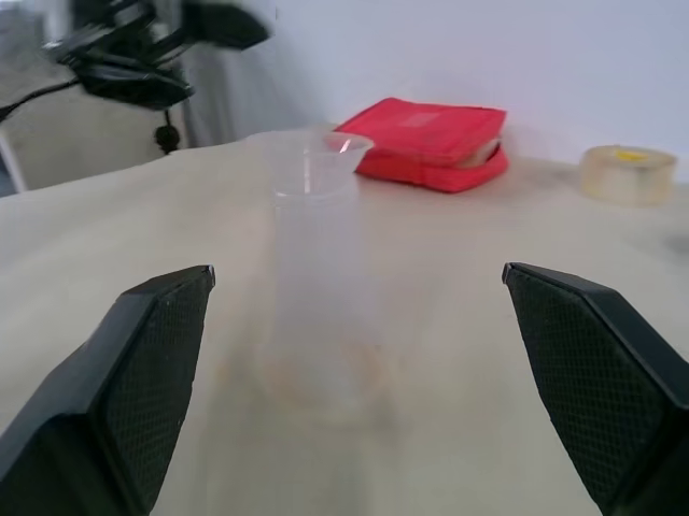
Point (640, 447) lies at roughly 6.0 cm from the camera.
Comparing point (600, 180) with point (172, 438), the nearer to the camera is point (172, 438).
From where the picture was taken, point (79, 26) is about 26.7 cm away.
The estimated depth of point (166, 61) from the camera is 29.0 cm.
Of the two, point (571, 369) and point (595, 151), the farther is point (595, 151).
